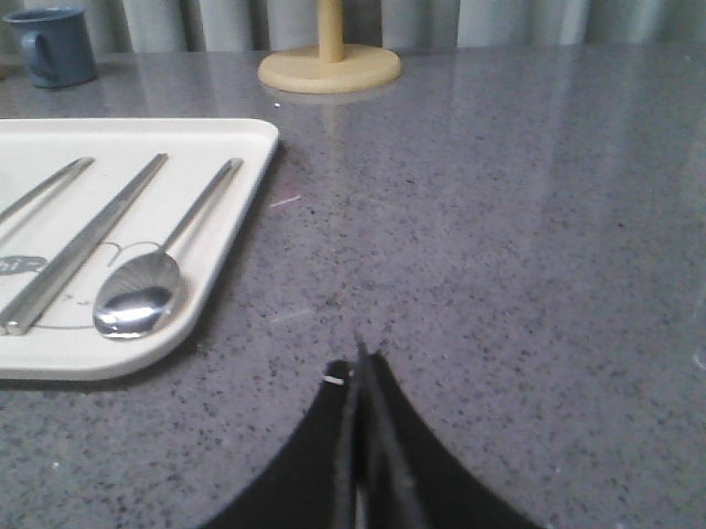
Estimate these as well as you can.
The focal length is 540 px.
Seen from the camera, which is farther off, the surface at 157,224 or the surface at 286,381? Farther: the surface at 157,224
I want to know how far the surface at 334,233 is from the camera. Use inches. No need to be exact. Around 12in.
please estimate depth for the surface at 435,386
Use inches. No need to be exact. The depth is 8in.
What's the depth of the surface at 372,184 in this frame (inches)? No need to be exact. It's 14in away.
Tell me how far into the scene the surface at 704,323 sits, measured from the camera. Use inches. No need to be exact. The camera is 9in from the surface at 704,323.
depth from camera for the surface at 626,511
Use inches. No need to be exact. I'd say 6in.
